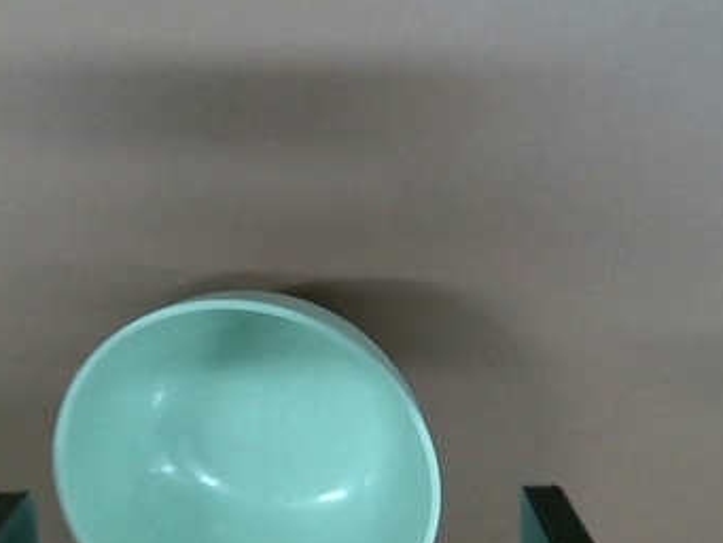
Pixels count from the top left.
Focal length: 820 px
Looking at the image, how far left or right of the fingertips is the green bowl at (249, 467)?
That's 2.3 cm left.
